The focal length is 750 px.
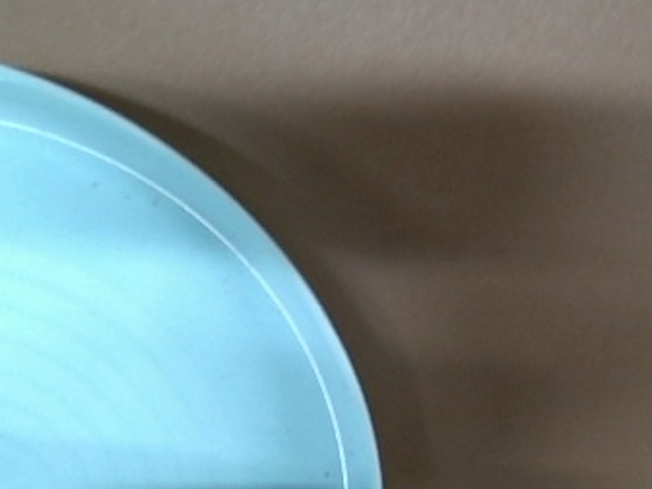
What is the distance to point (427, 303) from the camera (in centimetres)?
15.5

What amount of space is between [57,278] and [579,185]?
0.107m

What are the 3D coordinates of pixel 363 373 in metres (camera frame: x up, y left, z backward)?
(-0.028, -0.008, -0.160)

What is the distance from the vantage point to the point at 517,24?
13.9 cm

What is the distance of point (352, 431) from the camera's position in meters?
0.155

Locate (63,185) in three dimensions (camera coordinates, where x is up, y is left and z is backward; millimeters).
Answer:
(11, 50, -153)

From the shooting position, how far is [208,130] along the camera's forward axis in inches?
5.96

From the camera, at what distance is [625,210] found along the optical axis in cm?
14.5

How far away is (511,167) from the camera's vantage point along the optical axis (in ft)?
0.478

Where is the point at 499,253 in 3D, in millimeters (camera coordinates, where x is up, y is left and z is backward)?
(-2, -36, -150)

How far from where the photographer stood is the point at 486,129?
145 millimetres

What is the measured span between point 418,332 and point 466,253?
0.020 meters

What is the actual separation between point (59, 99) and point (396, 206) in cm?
6.5

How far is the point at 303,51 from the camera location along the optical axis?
5.73 inches

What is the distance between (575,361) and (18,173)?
118 mm

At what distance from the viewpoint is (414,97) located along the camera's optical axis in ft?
0.475

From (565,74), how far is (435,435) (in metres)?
0.081

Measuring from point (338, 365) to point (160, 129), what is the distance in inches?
2.29
